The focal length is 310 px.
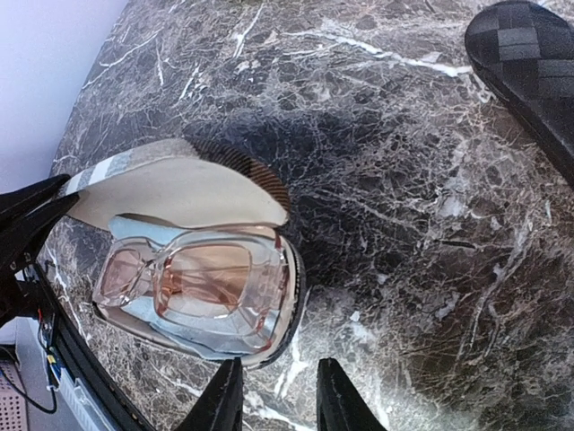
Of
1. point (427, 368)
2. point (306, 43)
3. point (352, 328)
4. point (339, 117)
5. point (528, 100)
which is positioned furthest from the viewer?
point (306, 43)

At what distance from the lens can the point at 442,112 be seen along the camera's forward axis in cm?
15.0

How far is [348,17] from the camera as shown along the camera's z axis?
7.76 inches

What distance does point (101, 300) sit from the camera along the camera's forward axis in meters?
0.159

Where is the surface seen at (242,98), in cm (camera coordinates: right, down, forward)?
(-2.9, -9.5, 23.5)

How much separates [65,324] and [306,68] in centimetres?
42.9

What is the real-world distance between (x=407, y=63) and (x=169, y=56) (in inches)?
11.20

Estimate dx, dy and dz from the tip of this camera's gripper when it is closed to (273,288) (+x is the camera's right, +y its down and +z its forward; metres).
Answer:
(-0.002, -0.025, 0.019)

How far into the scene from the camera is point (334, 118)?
18.6 cm

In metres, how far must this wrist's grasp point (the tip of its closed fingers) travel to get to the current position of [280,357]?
0.085

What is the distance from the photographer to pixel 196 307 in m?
0.123

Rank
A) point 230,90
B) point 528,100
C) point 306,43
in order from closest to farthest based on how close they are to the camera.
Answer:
1. point 528,100
2. point 306,43
3. point 230,90

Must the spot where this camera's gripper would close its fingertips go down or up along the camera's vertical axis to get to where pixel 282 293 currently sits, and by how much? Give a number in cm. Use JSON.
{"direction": "up", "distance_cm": 2.4}

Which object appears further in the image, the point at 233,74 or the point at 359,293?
the point at 233,74

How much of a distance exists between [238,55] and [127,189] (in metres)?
0.184

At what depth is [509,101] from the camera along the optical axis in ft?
0.378

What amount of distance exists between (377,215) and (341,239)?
0.079 feet

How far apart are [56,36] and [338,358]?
2.504 ft

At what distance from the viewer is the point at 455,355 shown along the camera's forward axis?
12.3 cm

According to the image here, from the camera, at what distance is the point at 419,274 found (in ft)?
0.466

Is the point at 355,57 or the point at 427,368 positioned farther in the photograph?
the point at 355,57

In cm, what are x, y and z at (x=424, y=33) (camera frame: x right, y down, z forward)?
(9.6, -12.0, 16.2)

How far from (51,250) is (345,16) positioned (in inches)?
20.75

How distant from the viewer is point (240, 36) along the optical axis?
0.845ft

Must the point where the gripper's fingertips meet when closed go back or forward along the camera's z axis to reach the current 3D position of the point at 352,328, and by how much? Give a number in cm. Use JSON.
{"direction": "forward", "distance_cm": 6.1}

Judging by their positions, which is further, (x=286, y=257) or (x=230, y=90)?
(x=230, y=90)

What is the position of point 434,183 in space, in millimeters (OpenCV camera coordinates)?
(82, -17, 146)
